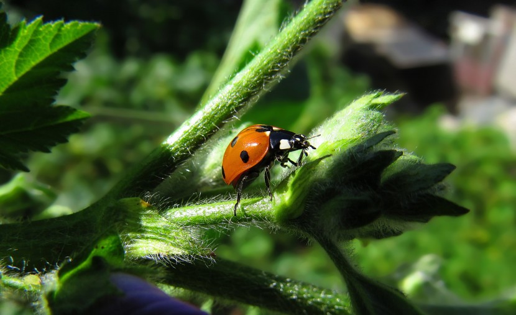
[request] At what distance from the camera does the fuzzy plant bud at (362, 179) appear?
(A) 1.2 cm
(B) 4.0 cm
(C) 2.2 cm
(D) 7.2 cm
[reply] (D)
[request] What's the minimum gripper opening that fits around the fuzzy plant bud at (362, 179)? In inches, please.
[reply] 0.5 in
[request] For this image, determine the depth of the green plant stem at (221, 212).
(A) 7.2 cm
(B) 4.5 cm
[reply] (A)
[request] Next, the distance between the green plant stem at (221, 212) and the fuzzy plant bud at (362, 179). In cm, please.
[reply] 1.3 cm
